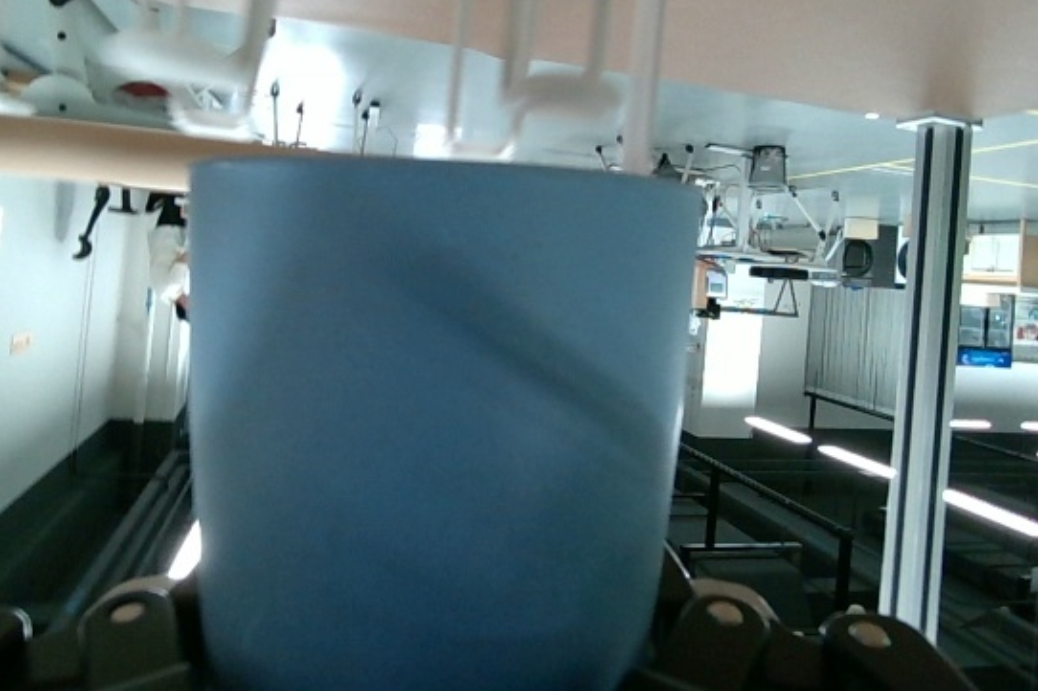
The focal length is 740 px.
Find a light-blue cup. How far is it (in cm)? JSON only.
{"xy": [433, 423], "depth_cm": 8.9}
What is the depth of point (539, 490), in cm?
9.3
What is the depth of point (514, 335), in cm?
8.9
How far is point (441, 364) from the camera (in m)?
0.088
